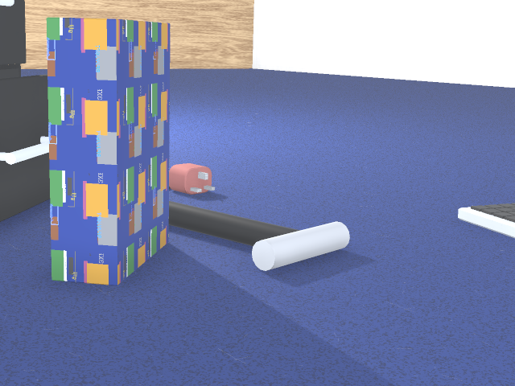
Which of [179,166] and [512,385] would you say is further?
[179,166]

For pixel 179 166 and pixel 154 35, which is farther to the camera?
pixel 179 166

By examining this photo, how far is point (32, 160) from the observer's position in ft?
2.923

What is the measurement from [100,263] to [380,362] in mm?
250

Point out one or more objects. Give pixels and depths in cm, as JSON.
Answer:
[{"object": "box", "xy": [107, 145], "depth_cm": 62.8}, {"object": "plug", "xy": [190, 178], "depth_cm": 102.4}]

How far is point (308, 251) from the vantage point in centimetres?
72.8

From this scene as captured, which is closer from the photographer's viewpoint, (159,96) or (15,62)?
(159,96)

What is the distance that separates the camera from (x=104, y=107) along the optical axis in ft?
2.045

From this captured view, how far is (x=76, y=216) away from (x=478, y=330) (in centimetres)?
31.7

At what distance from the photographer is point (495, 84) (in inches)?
153.30

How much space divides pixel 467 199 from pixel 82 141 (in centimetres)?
59.0

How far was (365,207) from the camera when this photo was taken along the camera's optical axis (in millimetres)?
984

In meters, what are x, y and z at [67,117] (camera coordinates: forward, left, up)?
(0.630, 0.147, 0.058)

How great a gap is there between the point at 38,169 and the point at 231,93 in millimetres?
2005

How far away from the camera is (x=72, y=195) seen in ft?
2.103

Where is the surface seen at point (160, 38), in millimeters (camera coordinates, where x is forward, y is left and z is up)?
(722, 86, 138)

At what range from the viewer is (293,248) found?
2.334 feet

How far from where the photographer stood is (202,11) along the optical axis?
4.931 m
